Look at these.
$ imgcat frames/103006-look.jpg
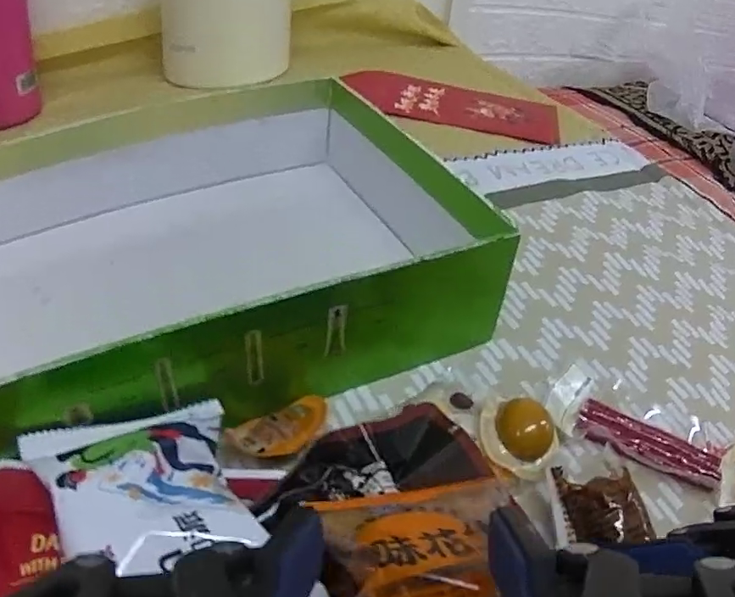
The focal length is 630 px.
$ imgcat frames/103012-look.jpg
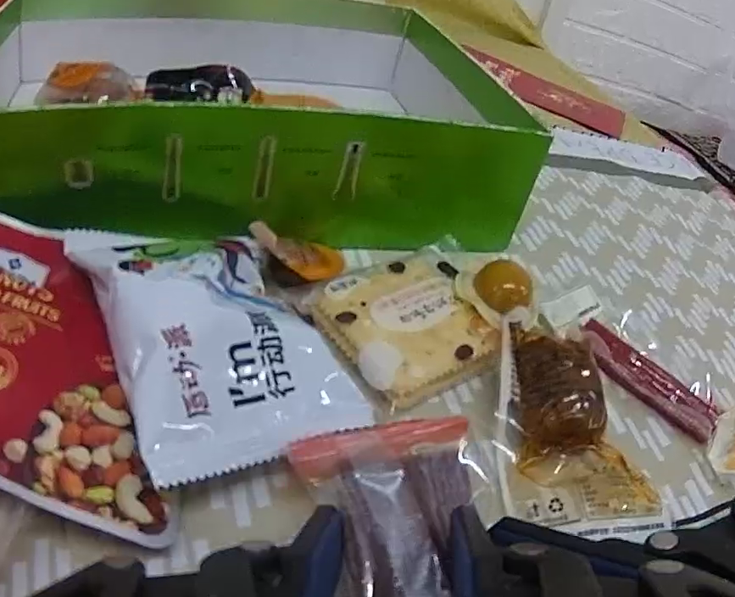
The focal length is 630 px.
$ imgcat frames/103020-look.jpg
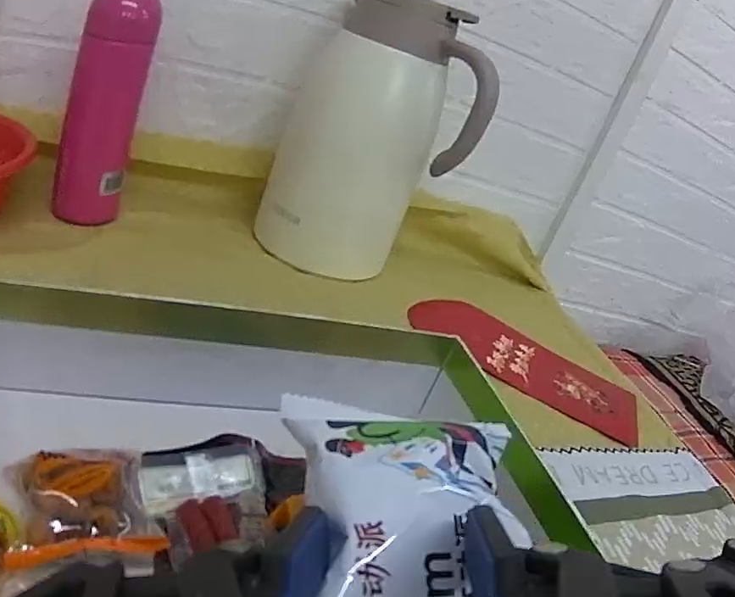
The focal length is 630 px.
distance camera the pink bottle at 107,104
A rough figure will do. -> Approx. 46 cm.
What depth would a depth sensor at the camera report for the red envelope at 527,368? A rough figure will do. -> Approx. 54 cm.
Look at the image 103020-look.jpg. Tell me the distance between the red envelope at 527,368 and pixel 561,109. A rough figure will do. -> Approx. 33 cm.
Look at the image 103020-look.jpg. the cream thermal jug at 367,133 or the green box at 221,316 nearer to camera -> The green box.
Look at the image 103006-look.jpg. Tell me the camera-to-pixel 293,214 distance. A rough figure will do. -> Approx. 40 cm.
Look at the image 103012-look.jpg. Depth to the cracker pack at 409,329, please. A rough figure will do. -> Approx. 24 cm.
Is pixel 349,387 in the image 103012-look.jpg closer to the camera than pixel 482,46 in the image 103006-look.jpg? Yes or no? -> Yes.
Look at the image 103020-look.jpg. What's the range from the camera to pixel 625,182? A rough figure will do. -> Approx. 76 cm.
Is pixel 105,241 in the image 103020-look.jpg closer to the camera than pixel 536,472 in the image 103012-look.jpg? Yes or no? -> No.
